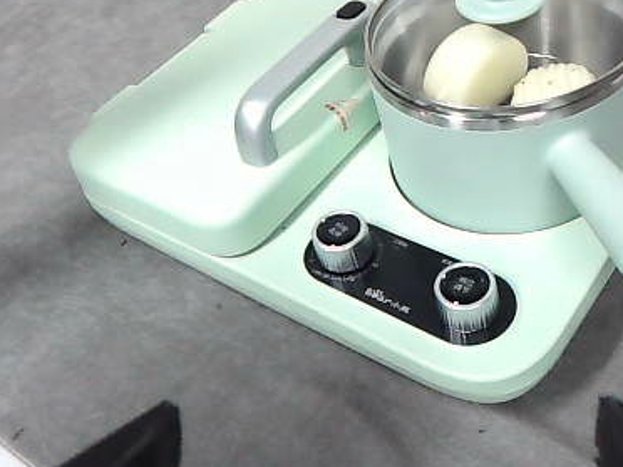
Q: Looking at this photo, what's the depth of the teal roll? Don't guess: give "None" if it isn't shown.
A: None
Q: Camera-to-smooth bun range? Don't guess: give "None" if it isn't shown.
A: 43.0 centimeters
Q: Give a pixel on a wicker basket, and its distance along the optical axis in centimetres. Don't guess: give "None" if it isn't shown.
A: None
